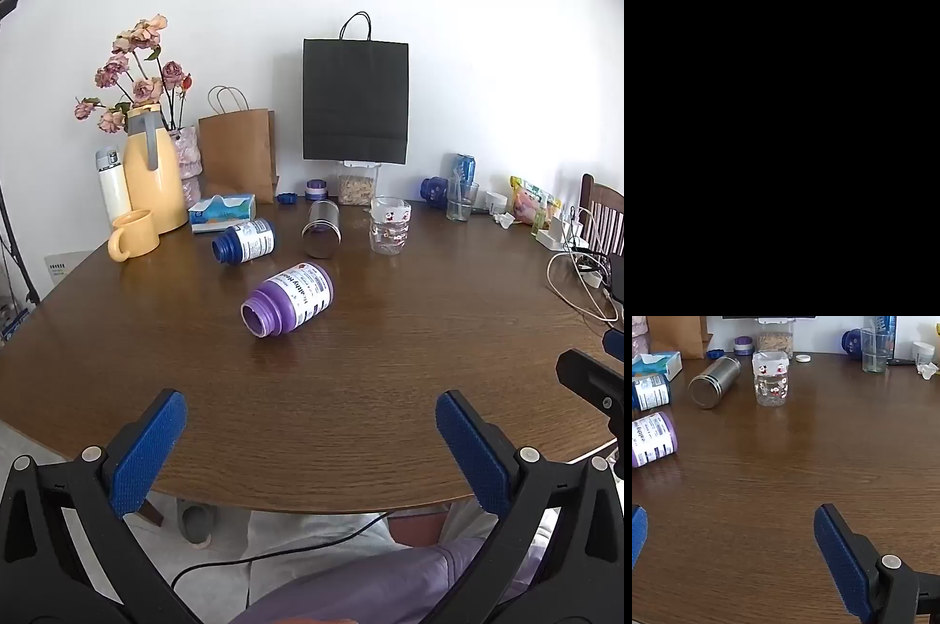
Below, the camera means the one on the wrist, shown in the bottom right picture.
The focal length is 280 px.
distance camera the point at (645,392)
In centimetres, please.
It's 45.1 cm away.
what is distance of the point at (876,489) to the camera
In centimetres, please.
Estimated at 33.7 cm.
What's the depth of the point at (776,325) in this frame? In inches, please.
The camera is 25.9 in from the point at (776,325).
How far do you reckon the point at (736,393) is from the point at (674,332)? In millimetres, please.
Approximately 385 mm.
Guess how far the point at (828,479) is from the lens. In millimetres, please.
The camera is 351 mm from the point at (828,479).
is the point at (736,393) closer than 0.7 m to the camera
yes
